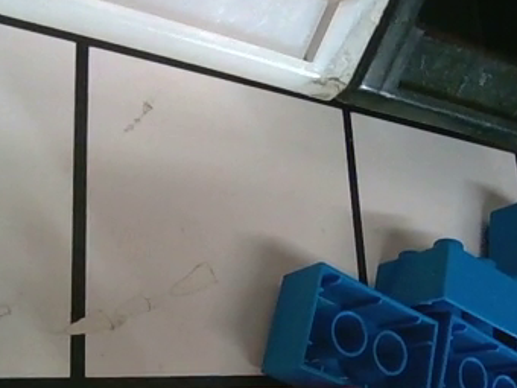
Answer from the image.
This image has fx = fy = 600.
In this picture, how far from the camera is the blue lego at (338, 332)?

7.0in.

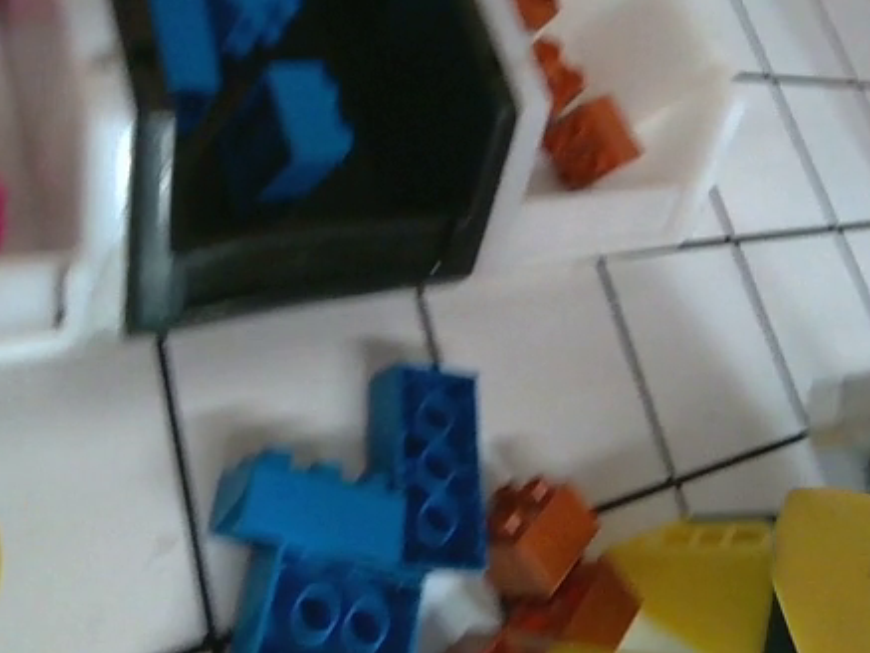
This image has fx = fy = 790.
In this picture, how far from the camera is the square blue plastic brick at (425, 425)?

10.1in.

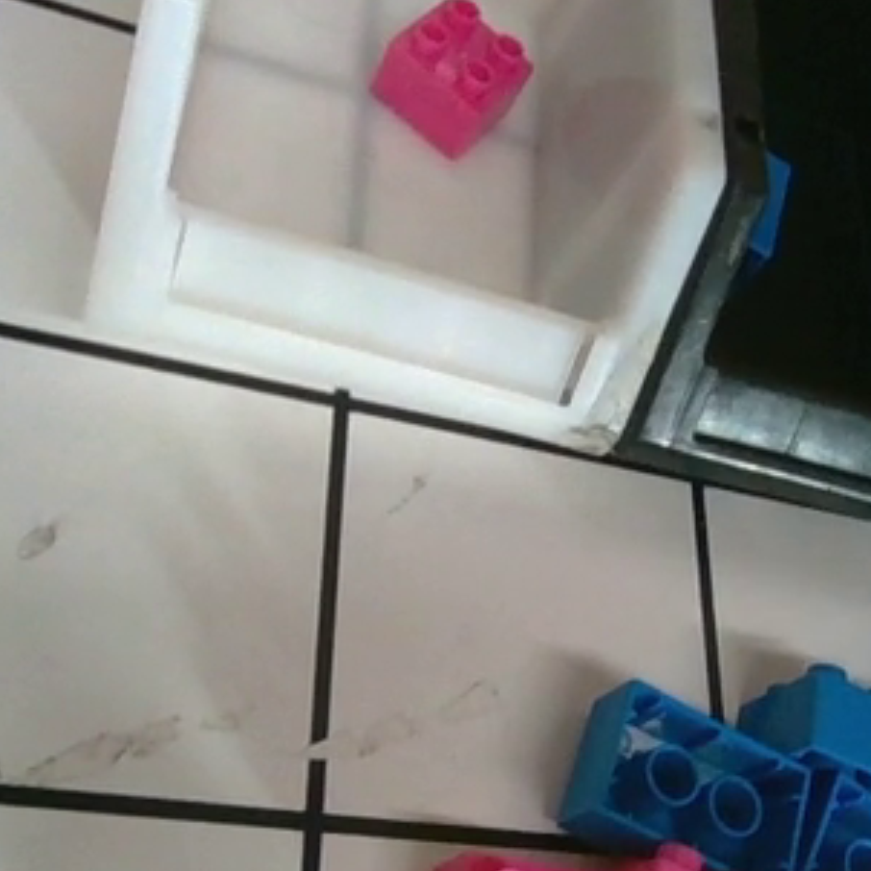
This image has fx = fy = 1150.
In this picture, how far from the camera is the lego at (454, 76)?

12.2in.

